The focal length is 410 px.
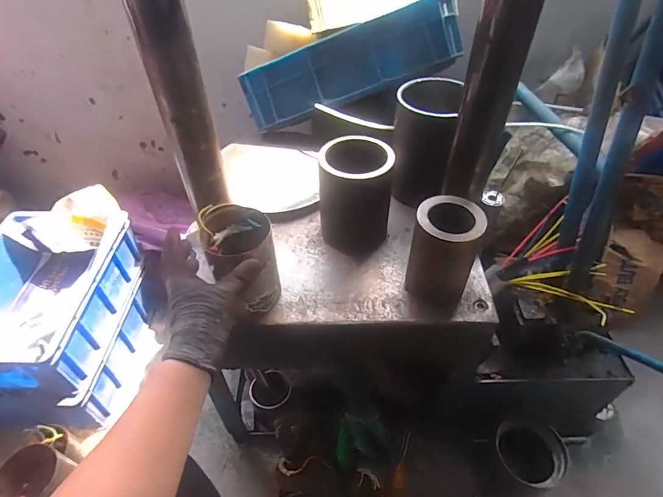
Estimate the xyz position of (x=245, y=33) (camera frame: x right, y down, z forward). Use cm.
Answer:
(-21.5, -53.9, 102.9)

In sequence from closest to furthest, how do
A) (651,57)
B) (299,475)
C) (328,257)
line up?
(651,57) < (328,257) < (299,475)

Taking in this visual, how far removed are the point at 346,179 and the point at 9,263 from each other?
34.83 inches

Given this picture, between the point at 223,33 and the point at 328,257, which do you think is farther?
the point at 223,33

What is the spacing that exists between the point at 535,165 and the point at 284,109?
0.51 metres

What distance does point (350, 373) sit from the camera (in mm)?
885

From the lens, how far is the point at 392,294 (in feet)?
2.01

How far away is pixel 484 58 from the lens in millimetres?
494

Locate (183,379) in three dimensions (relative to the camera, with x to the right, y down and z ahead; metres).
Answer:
(-0.151, 0.134, 0.418)

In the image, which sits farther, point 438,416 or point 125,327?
point 125,327

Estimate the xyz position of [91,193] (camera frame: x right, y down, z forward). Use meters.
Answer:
(-0.543, -0.123, 0.928)

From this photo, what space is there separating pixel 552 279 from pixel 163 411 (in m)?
0.62

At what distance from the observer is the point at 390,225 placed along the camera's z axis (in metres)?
0.72

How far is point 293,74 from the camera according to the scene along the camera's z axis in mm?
810

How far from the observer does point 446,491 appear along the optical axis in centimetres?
79.9

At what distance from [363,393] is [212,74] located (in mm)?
881

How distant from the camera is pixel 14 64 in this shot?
3.518ft

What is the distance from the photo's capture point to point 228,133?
1.20 metres

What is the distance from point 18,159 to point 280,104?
90.7cm

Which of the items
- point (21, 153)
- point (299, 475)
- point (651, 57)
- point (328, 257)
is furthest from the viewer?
point (21, 153)

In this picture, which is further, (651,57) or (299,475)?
(299,475)

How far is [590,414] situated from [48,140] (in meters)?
1.54

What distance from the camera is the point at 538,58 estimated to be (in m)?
1.11
